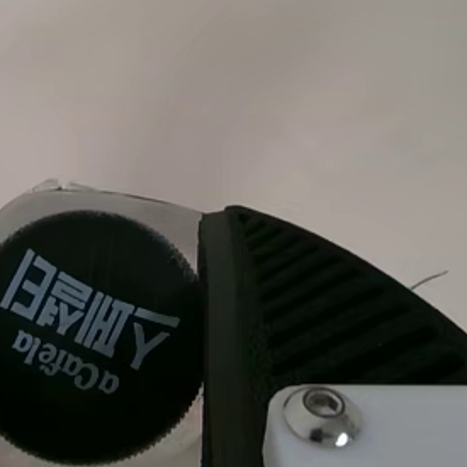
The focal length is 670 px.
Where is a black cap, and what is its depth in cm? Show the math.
Location: (84, 325)
Edges: (82, 213), (82, 462)
Size in the image = 462 - 213 = 249 px
Real size ≈ 3.8 cm
Distance from the camera = focal length * real size / size in the image = 670 * 3.8 / 249 = 10.2 cm
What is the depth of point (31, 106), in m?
0.378
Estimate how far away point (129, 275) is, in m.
0.104
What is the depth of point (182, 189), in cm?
35.7
